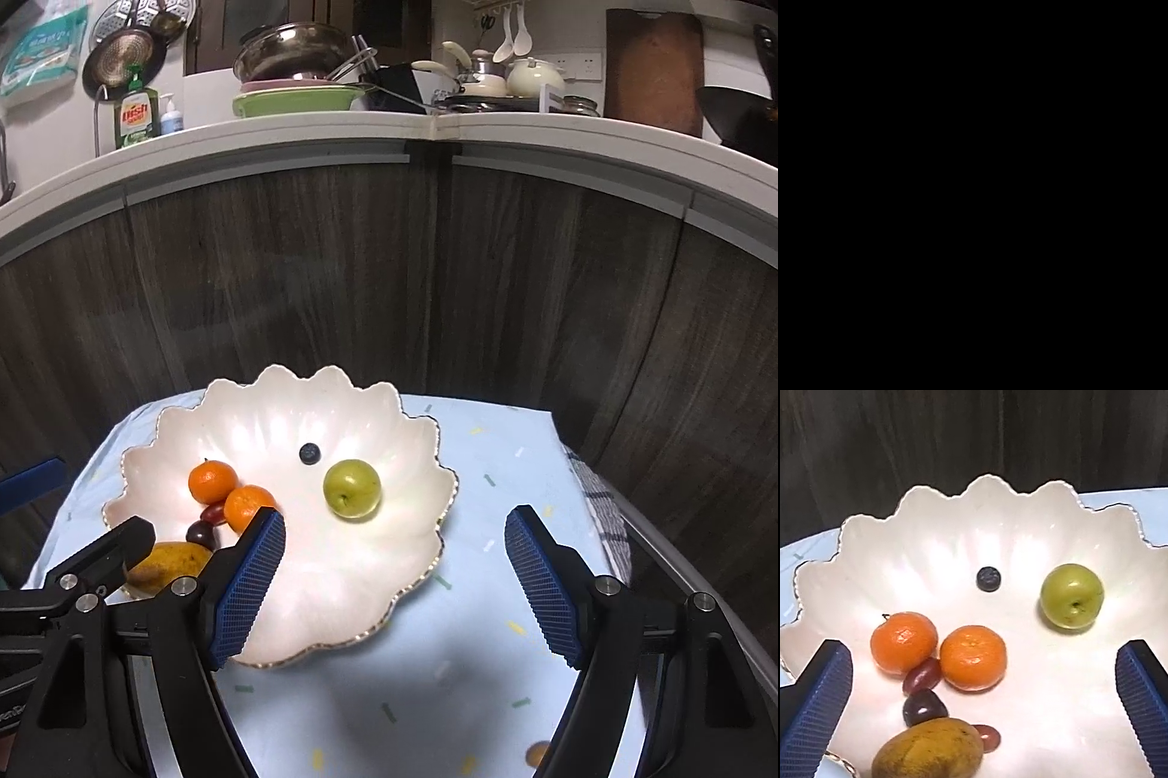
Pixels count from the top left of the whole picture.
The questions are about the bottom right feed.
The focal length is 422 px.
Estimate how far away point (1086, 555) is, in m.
0.345
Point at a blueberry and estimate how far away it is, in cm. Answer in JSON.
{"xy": [988, 578], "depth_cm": 34.4}
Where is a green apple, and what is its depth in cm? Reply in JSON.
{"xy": [1071, 596], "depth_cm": 29.1}
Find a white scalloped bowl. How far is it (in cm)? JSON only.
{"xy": [1165, 637], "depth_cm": 26.9}
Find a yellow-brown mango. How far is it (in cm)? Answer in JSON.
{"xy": [925, 759], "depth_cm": 18.1}
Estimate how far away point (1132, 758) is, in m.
0.208
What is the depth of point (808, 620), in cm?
26.5
